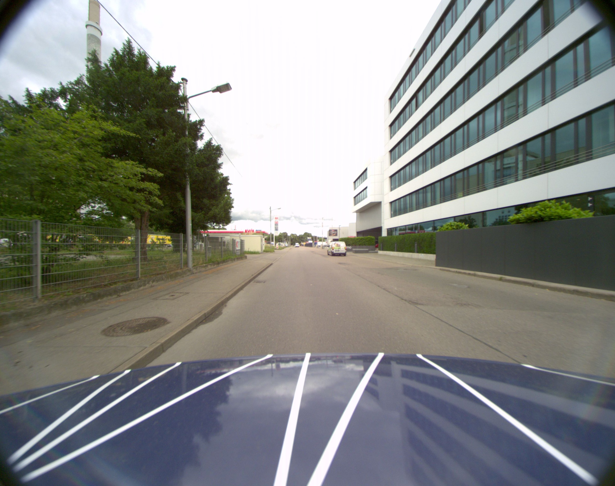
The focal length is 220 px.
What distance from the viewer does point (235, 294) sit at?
275 inches

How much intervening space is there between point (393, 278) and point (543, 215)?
5131mm

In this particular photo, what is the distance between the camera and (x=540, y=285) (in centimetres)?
670

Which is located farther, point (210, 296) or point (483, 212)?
point (483, 212)

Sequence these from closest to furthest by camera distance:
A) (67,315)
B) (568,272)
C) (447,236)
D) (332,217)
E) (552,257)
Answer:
(67,315) < (568,272) < (552,257) < (447,236) < (332,217)

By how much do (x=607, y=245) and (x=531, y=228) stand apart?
5.88ft

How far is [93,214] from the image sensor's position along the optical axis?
5.58m

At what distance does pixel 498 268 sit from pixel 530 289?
1.74 metres

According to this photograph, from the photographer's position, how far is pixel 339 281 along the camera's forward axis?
9.12 m

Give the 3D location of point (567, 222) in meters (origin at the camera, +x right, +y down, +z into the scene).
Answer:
(7.53, -0.66, 6.28)

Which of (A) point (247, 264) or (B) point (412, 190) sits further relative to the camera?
(B) point (412, 190)

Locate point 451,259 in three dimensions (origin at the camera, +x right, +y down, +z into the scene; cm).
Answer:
(711, 69, 1076)

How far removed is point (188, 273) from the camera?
29.9 ft

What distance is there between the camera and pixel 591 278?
5.63 metres

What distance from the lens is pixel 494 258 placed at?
27.5ft

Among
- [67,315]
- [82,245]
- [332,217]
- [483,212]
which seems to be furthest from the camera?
[332,217]

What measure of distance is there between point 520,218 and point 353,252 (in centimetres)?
2504

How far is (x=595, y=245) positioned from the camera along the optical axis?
556cm

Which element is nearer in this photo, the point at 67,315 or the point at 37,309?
the point at 37,309

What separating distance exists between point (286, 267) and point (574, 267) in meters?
12.9

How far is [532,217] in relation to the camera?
6863 millimetres

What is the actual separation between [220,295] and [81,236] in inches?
161

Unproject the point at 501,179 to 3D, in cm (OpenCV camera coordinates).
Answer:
(1235, -421, 1383)
